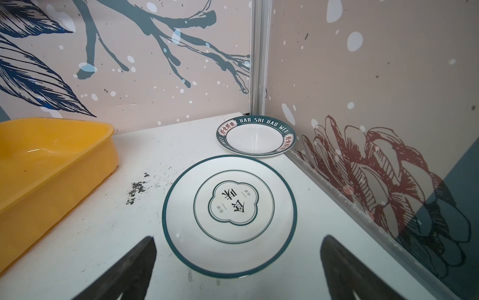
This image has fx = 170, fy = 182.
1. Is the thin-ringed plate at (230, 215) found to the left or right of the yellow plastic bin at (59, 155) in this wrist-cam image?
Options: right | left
right
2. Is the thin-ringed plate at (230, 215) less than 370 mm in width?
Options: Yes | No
Yes
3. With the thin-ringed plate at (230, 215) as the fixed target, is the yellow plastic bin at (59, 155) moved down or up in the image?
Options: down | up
down
